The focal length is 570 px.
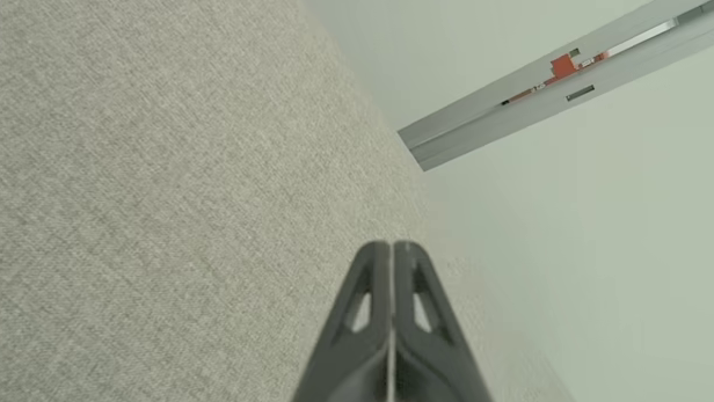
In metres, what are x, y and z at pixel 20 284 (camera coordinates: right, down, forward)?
(-0.096, 0.024, 0.161)

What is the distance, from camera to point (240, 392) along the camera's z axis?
208mm

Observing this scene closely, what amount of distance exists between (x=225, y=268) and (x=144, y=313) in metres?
0.042

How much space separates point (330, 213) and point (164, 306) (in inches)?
4.92

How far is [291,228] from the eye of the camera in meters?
0.269

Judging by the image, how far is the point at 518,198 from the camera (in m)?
0.815

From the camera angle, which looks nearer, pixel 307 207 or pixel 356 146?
pixel 307 207

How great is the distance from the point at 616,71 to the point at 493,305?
38.6 cm

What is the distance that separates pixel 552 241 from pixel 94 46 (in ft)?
2.462

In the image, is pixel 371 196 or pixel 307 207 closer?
pixel 307 207

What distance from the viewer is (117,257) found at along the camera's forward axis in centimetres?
18.9

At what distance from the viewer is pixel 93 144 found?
19.8 cm

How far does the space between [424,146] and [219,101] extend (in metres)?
0.559

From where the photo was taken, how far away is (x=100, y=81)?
21.2 cm

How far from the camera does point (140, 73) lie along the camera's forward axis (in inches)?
9.06

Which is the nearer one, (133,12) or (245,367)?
(245,367)

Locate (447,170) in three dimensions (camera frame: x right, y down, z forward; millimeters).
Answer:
(132, -44, 814)

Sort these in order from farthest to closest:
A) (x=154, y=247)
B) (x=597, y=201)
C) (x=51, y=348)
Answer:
(x=597, y=201)
(x=154, y=247)
(x=51, y=348)

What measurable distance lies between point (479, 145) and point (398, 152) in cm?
38.0

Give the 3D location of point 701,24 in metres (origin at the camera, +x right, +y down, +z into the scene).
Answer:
(0.398, -0.204, 0.642)

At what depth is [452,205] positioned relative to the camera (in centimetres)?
84.3

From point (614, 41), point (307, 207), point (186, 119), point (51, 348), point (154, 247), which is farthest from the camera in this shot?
point (614, 41)

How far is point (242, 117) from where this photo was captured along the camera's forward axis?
0.274 meters
